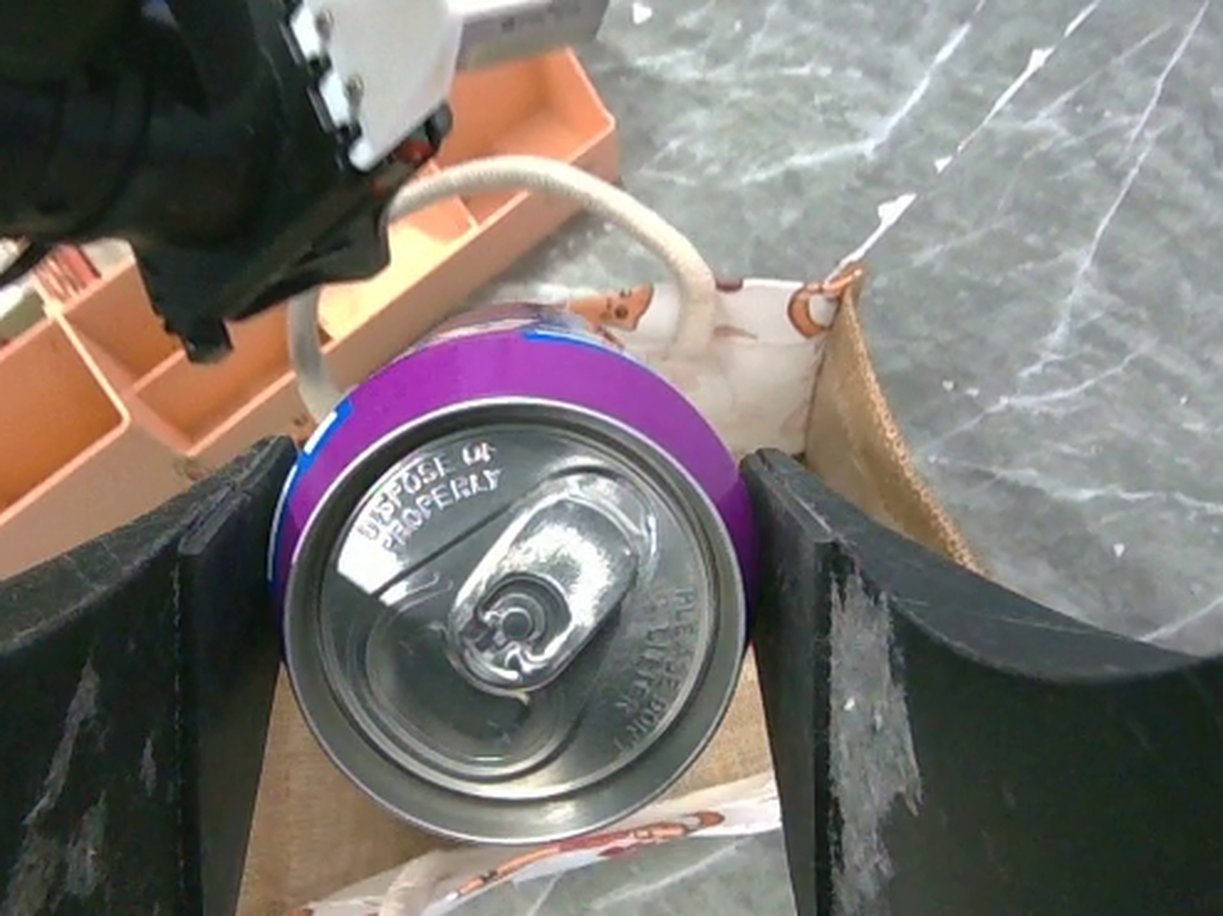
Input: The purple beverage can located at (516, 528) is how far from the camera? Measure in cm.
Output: It's roughly 11.5 centimeters from the lens.
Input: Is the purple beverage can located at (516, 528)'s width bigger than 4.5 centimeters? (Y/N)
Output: Y
